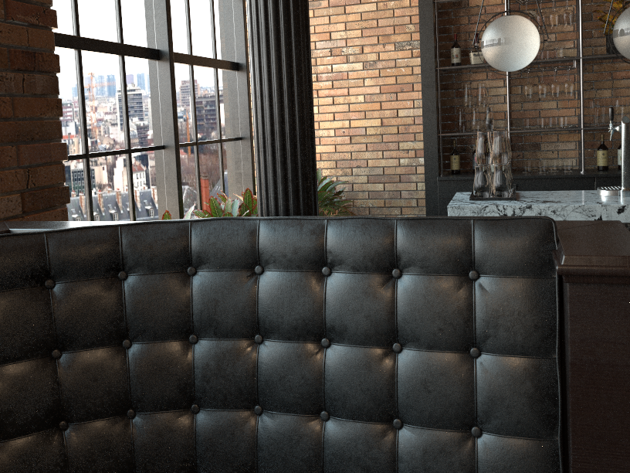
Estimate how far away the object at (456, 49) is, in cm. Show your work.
Endpoints: (454, 33), (454, 66)
True size ≈ 28.4 cm
Size in pixels = 66 - 33 = 33 px
Focal length ≈ 680 px
Distance = focal length * true size / size in pixels = 680 * 28.4 / 33 = 585.2 cm
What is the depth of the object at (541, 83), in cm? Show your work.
Endpoints: (540, 69), (540, 100)
True size ≈ 26.3 cm
Size in pixels = 100 - 69 = 31 px
Distance = focal length * true size / size in pixels = 680 * 26.3 / 31 = 576.9 cm
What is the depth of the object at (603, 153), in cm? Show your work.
Endpoints: (602, 134), (604, 171)
True size ≈ 30.3 cm
Size in pixels = sqrt((604 - 602)^2 + (171 - 134)^2) = 37 px
Distance = focal length * true size / size in pixels = 680 * 30.3 / 37 = 556.9 cm
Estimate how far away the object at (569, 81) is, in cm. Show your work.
Endpoints: (570, 67), (570, 97)
True size ≈ 24.7 cm
Size in pixels = 97 - 67 = 30 px
Distance = focal length * true size / size in pixels = 680 * 24.7 / 30 = 559.9 cm
